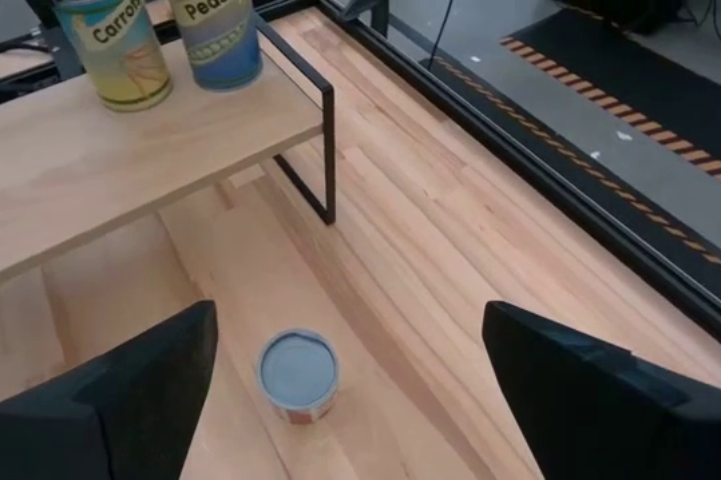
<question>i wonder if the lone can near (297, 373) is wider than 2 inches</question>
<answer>yes</answer>
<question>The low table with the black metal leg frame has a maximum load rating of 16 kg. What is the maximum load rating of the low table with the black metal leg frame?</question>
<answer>The maximum load rating of the low table is 16 kg.</answer>
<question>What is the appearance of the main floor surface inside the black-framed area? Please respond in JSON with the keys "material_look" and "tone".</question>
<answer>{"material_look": "wood planks", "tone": "light brown"}</answer>
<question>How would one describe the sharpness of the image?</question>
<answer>The image is somewhat soft, with fine details slightly blurred.</answer>
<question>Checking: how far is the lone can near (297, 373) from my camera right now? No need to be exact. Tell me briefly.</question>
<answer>I'd estimate 14 inches.</answer>
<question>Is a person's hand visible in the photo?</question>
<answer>No, there is no person's hand visible in the photo.</answer>
